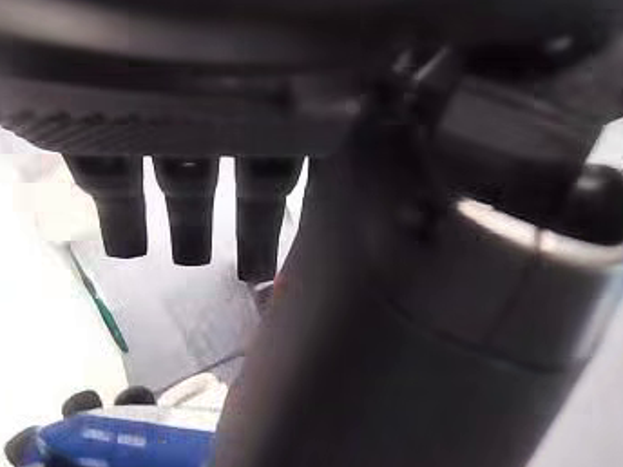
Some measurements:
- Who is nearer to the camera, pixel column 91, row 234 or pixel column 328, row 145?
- pixel column 328, row 145
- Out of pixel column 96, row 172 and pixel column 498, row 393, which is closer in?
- pixel column 498, row 393
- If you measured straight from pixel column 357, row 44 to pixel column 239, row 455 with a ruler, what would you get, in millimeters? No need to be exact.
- 58 millimeters
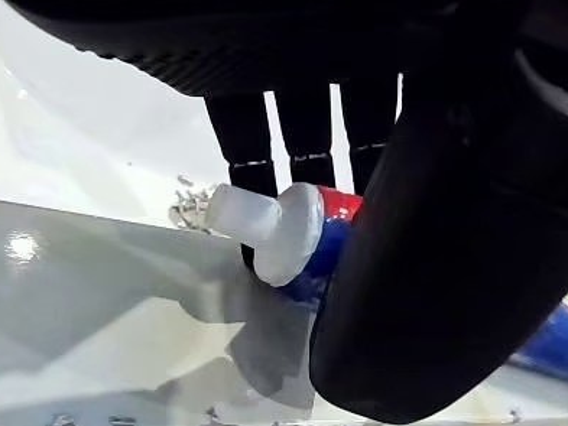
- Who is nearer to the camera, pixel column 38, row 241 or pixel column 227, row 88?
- pixel column 227, row 88
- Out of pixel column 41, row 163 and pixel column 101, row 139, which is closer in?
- pixel column 41, row 163
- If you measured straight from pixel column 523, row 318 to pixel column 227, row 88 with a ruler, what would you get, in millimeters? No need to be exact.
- 66 millimeters
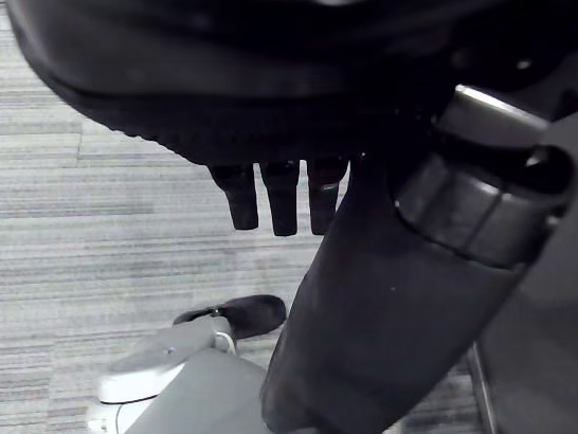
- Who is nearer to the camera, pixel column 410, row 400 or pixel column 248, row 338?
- pixel column 410, row 400
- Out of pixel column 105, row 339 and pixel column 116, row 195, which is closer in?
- pixel column 105, row 339
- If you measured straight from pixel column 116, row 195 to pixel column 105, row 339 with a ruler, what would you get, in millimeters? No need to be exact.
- 272 millimeters
